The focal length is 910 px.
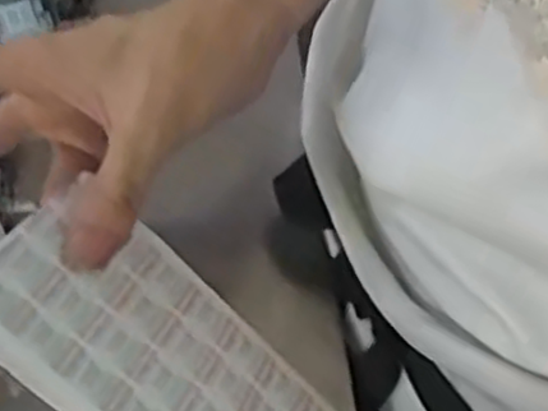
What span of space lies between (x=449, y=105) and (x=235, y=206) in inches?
10.06

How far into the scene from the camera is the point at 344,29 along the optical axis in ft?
1.517

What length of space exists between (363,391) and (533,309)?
0.122m

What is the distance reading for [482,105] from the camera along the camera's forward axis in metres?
0.299

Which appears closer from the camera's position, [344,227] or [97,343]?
[97,343]

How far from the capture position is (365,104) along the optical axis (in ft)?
1.272

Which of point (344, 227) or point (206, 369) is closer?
point (206, 369)

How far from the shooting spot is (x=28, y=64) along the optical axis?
0.365m

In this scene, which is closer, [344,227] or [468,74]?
[468,74]

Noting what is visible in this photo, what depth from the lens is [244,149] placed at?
0.545 m

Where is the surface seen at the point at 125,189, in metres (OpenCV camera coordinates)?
(-0.059, -0.006, 0.363)

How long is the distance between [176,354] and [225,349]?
0.089ft

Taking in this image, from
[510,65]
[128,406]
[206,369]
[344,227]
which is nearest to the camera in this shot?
[510,65]

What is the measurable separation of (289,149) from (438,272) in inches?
7.88

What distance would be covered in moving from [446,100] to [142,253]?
0.467ft

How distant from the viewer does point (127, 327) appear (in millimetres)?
359

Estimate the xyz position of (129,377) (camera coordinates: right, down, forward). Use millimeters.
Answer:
(-56, 66, 345)

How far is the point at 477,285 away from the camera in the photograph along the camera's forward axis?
346 mm

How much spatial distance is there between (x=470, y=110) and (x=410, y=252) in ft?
0.276

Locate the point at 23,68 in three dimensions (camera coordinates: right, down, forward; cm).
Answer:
(-9.9, -5.4, 36.3)

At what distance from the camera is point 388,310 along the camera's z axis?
40.4 cm

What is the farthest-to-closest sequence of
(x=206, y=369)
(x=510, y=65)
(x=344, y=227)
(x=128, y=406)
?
(x=344, y=227)
(x=206, y=369)
(x=128, y=406)
(x=510, y=65)

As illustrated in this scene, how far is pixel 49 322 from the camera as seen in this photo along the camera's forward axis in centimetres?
33.7
